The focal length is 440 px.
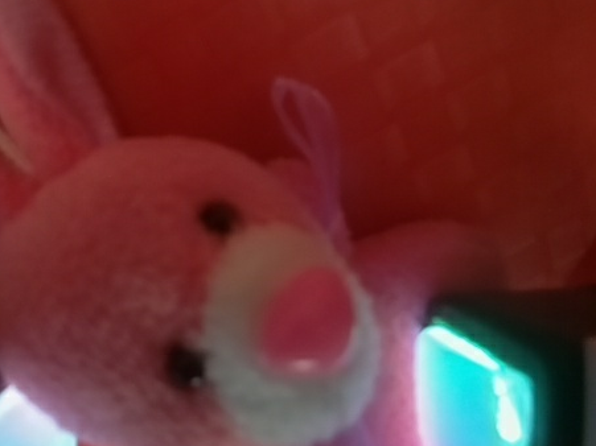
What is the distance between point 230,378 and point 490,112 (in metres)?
0.052

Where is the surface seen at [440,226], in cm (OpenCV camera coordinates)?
(2.2, 0.0, 6.8)

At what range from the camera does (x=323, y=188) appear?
2.51 inches

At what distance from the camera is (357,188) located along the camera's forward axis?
0.066m

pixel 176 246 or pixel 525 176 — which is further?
pixel 525 176

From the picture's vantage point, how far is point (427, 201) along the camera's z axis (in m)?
0.069

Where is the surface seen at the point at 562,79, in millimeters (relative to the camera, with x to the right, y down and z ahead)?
(39, -21, 65)

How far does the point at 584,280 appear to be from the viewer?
0.271ft

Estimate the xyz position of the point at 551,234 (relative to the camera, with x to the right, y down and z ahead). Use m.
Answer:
(0.043, 0.002, 0.078)

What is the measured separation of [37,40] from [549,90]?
70 mm

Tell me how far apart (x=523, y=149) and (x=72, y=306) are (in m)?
0.067

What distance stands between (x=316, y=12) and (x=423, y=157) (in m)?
0.026

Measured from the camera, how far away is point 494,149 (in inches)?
2.68

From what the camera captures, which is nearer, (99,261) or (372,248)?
(99,261)

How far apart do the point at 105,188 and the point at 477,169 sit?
0.054 meters

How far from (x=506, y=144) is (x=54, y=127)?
6.4cm

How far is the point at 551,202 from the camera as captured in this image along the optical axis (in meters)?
0.075

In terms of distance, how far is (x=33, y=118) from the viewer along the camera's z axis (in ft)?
0.161

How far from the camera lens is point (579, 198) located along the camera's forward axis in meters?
0.075

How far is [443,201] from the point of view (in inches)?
2.75

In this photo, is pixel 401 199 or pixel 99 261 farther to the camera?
pixel 401 199
